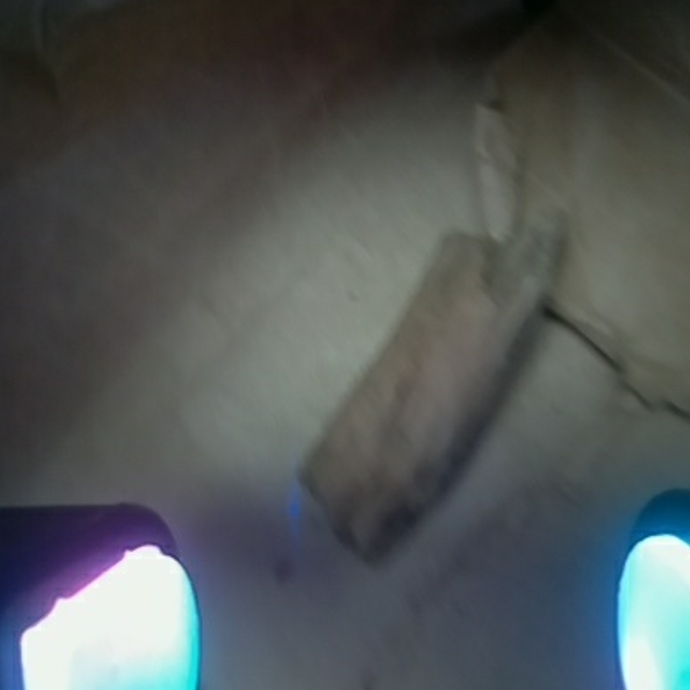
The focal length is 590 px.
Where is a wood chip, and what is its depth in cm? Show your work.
Pixel: (439, 389)
Opposite edges: (338, 537), (533, 227)
Size in pixels = sqrt((533 - 338)^2 + (537 - 227)^2) = 366 px
Actual size: about 6.3 cm
Depth = focal length * actual size / size in pixels = 590 * 6.3 / 366 = 10.2 cm
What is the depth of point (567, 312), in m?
0.115
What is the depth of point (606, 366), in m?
0.115
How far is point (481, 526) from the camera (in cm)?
11.0
